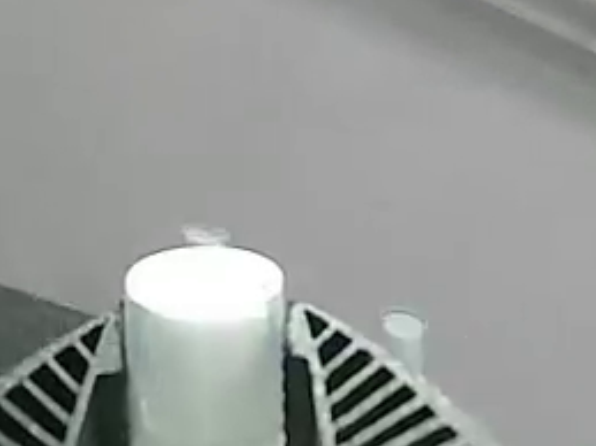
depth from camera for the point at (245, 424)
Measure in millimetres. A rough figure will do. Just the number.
125

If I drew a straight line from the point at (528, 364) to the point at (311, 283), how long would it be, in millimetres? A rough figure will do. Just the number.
139

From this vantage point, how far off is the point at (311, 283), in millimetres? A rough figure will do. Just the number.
567

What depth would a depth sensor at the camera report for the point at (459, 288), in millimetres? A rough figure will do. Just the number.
581

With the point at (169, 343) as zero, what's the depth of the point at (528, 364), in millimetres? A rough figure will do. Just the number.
489

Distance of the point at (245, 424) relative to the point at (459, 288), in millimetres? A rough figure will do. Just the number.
466

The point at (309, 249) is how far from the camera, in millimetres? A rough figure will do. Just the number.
557

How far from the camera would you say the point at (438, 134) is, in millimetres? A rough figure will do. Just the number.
537

